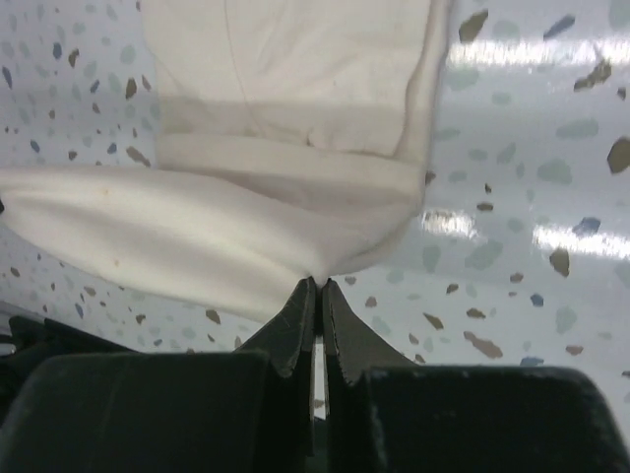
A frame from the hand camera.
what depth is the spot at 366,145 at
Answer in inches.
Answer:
I'd say 10.6 inches.
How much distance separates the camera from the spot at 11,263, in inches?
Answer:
Estimated at 20.3 inches.
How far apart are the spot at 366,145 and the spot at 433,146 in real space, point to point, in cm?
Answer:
4.5 centimetres or so.
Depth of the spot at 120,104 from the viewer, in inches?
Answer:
Roughly 14.0 inches from the viewpoint.
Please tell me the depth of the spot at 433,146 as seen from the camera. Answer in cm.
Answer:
Roughly 25.9 centimetres from the viewpoint.
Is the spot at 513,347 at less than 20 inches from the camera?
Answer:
yes
